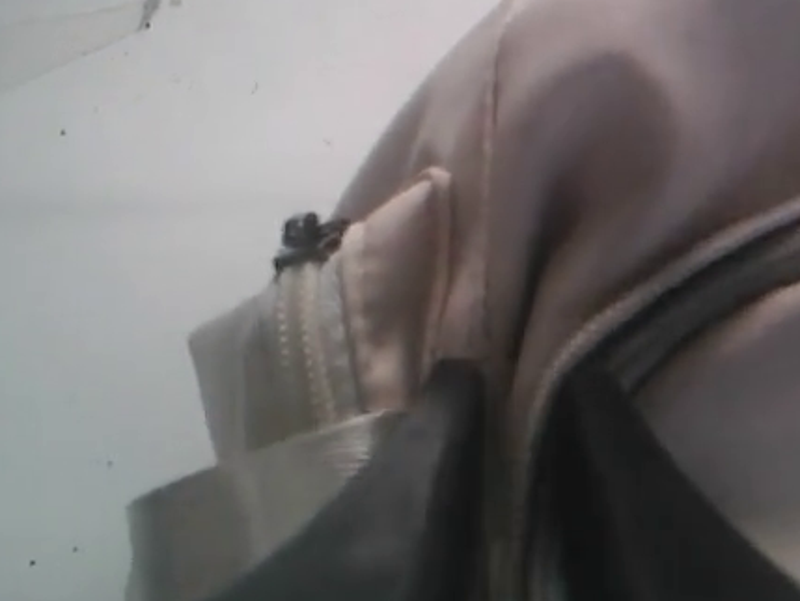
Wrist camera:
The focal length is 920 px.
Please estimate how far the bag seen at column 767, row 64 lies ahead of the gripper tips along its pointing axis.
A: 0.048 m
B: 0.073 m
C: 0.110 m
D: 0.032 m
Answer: D
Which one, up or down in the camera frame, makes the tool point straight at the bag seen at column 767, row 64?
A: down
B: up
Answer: B
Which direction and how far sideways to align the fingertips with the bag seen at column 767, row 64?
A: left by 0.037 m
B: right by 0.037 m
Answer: B
